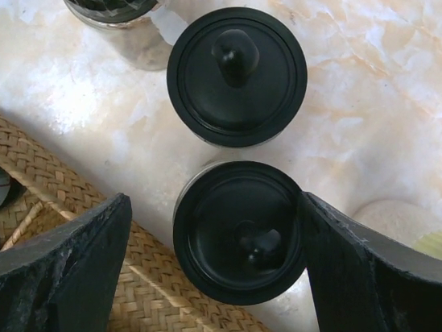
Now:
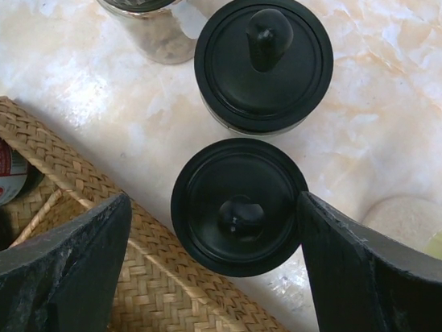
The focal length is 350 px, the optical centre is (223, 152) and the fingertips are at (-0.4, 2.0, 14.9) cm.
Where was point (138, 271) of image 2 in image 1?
[126, 279]
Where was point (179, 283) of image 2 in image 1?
[162, 293]
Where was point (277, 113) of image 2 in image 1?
[253, 128]
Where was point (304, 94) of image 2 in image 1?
[279, 107]
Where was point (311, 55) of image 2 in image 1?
[284, 68]
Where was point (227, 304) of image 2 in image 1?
[211, 312]
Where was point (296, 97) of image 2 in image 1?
[271, 111]
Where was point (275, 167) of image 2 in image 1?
[262, 180]
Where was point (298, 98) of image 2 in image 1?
[273, 112]
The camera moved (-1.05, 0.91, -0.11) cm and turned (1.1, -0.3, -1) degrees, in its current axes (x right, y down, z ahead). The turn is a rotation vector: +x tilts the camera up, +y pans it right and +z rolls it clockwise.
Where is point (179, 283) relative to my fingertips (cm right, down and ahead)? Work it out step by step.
In image 1: (162, 293)
Lens distortion: small
With the camera's turn undone = (162, 293) rotated by (-1.1, 0.3, 1) degrees = (161, 300)
Disparity in x = 161 - 179 = -18 px
Pixels from centre = 161 - 223 = -62 px
Depth = (focal length * move right - pixels from centre * move ahead) / disparity = (350 * (-1.05) - (-62) * (-0.11)) / (-18) = (-367.5 - 6.82) / (-18) = -374.32 / (-18) = 20.8 cm
Right of the camera = (x - centre x) * depth / focal length = (179 - 223) * 20.8 / 350 = -2.6 cm
Down from the camera = (y - centre y) * depth / focal length = (283 - 152) * 20.8 / 350 = 7.8 cm
Offset = (right, down, depth) - fingertips = (-2.6, 7.8, 20.8) - (-0.4, 2.0, 14.9) = (-2.2, 5.8, 5.9) cm
Between the fingers? no
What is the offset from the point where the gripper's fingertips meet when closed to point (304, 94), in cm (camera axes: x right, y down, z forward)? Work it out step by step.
In image 1: (279, 107)
Lens distortion: small
With the camera's turn undone = (279, 107) rotated by (-1.1, 0.3, 1) degrees = (281, 115)
Disparity in x = 281 - 304 = -23 px
Pixels from centre = 281 - 223 = 58 px
Depth = (focal length * move right - pixels from centre * move ahead) / disparity = (350 * (-1.05) - 58 * (-0.11)) / (-23) = (-367.5 - (-6.38)) / (-23) = -361.12 / (-23) = 15.7 cm
Right of the camera = (x - centre x) * depth / focal length = (304 - 223) * 15.7 / 350 = 3.6 cm
Down from the camera = (y - centre y) * depth / focal length = (94 - 152) * 15.7 / 350 = -2.6 cm
Offset = (right, down, depth) - fingertips = (3.6, -2.6, 15.7) - (-0.4, 2.0, 14.9) = (4.0, -4.6, 0.8) cm
Between the fingers? no
